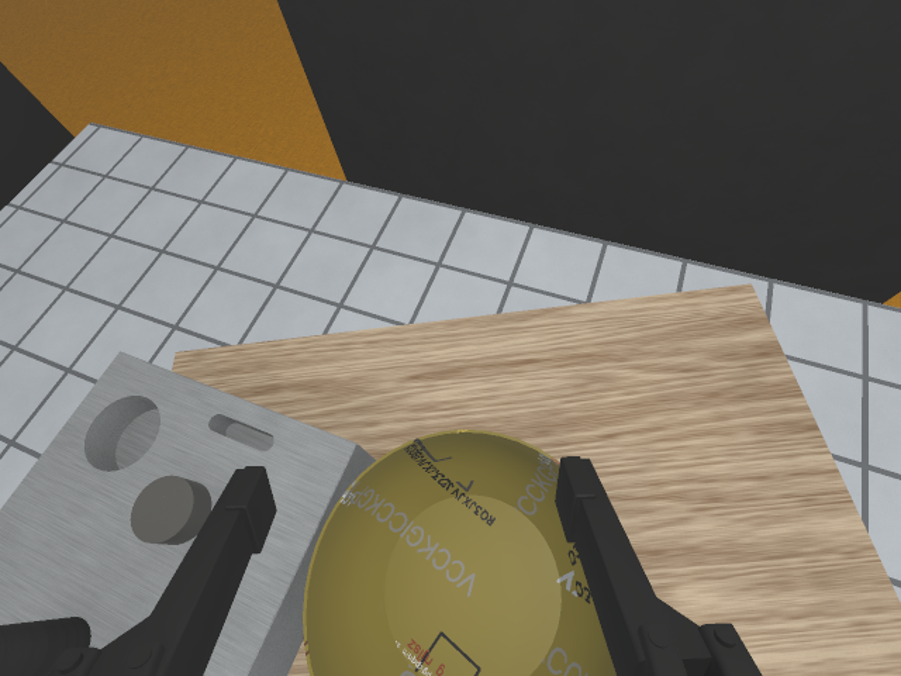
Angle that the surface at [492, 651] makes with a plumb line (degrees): 90
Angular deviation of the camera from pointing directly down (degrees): 27
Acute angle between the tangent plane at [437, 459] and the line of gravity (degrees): 21
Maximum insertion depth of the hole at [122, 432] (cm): 2
